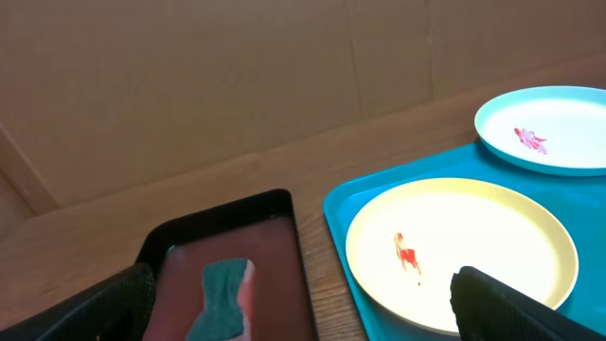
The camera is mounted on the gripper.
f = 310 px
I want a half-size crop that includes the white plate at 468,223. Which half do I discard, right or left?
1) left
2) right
1
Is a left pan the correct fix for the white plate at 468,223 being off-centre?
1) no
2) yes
1
